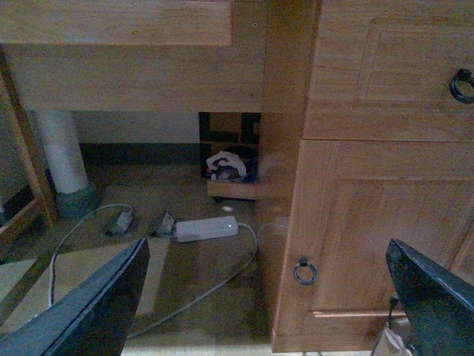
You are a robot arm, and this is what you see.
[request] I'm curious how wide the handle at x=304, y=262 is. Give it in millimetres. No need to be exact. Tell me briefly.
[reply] Around 46mm, I'd say.
